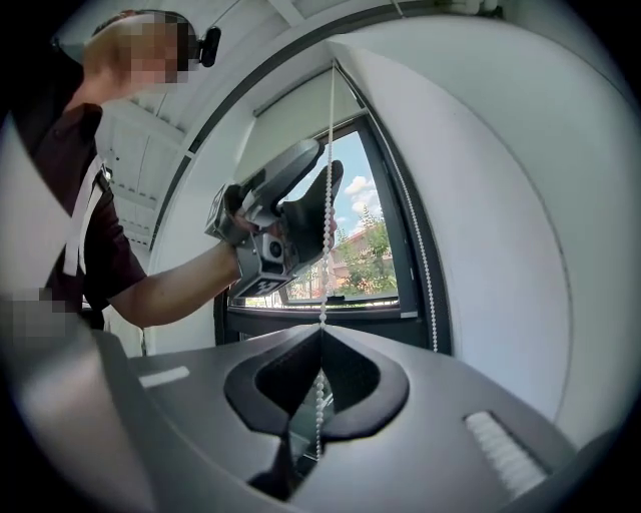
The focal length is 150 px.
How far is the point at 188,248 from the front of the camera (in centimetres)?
49.1

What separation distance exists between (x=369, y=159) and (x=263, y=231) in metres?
0.378

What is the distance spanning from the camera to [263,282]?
155 mm

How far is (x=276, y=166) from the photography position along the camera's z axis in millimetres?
135

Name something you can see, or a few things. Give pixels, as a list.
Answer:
- window (360, 250)
- chain (329, 149)
- blind (294, 110)

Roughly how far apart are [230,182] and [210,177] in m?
0.699

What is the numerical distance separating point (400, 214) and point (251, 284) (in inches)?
12.52

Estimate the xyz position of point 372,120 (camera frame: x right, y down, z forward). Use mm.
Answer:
(147, -414, 366)

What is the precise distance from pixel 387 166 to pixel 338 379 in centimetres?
43.5

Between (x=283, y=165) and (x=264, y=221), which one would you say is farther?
(x=264, y=221)

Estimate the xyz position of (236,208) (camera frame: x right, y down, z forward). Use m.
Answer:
(-0.105, -0.055, 0.163)

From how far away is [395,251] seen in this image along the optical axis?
30.3 centimetres

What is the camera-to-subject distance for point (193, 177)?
0.532 metres

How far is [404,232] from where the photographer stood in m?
0.302

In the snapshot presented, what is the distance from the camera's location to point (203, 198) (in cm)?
57.2

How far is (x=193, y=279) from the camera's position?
0.170 metres

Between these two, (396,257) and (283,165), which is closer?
(283,165)

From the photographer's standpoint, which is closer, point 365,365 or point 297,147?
point 365,365
